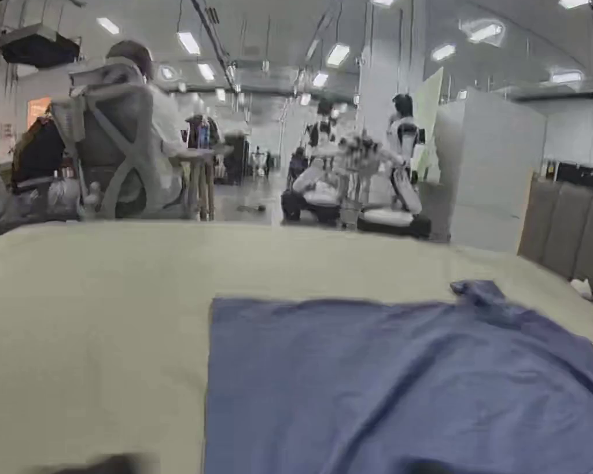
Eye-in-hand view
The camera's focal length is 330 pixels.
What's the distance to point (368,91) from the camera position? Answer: Depth: 577.8 centimeters.
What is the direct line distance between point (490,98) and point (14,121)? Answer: About 819.9 centimeters apart.
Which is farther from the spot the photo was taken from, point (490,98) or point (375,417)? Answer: It's point (490,98).
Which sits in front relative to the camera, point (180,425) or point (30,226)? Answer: Should be point (180,425).
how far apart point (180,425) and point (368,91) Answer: 642.8 centimeters
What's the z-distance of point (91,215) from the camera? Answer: 116.6 centimeters or so.
